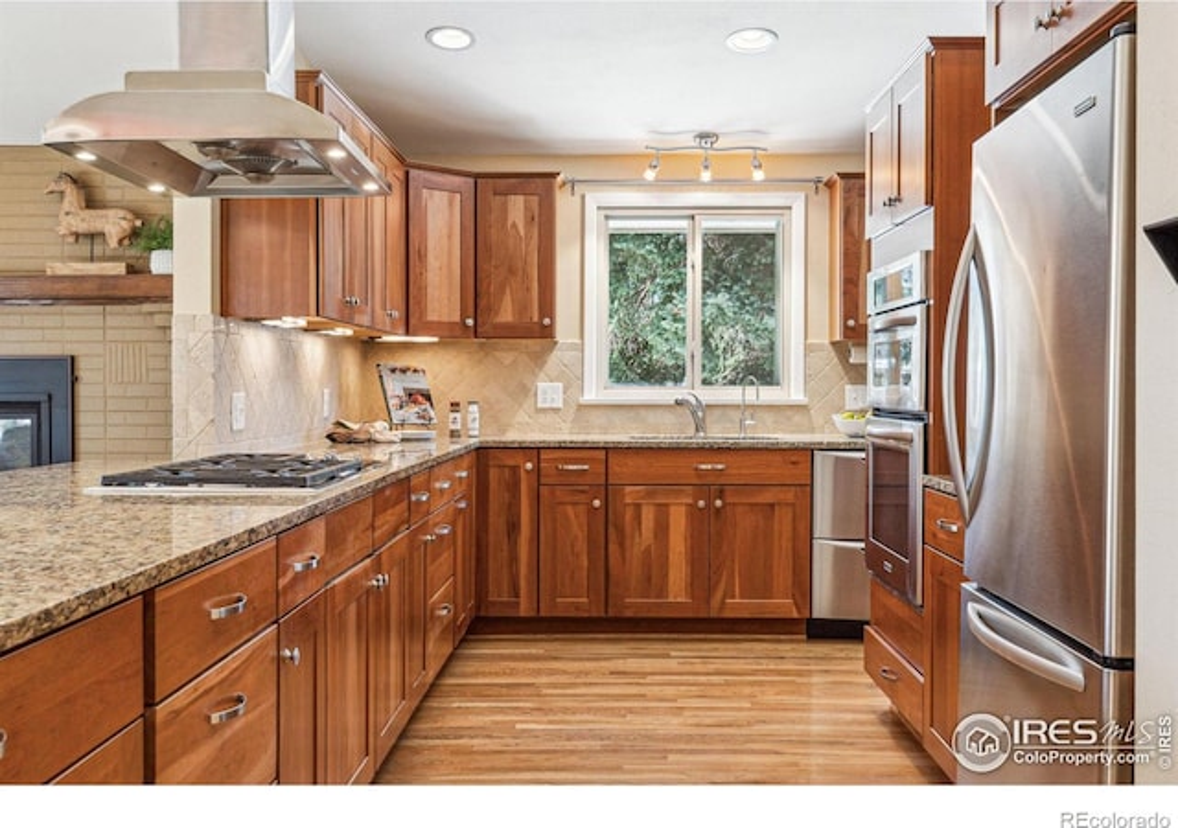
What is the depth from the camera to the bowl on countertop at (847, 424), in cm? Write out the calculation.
Opposite edges: (831, 418), (866, 418)
True size across the view ≈ 17.2 cm
Size in pixels = 866 − 831 = 35 px
Focal length ≈ 820 px
Distance from the camera = focal length × true size / size in pixels = 820 × 17.2 / 35 = 403.0 cm
